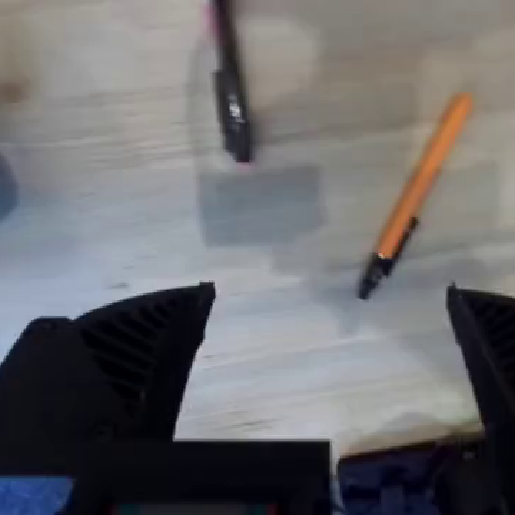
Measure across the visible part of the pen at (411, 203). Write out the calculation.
Real size: about 14.7 cm
Edges: (364, 298), (467, 93)
Size in the image = sqrt((467 - 364)^2 + (298 - 93)^2) = 229 px
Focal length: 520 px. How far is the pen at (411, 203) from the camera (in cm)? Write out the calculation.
Distance from the camera = focal length * real size / size in the image = 520 * 14.7 / 229 = 33.4 cm
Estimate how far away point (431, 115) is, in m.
0.328
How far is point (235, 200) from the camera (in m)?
0.331
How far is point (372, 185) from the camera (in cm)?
33.8
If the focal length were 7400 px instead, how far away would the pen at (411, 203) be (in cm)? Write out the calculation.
Distance from the camera = focal length * real size / size in the image = 7400 * 14.7 / 229 = 475.0 cm
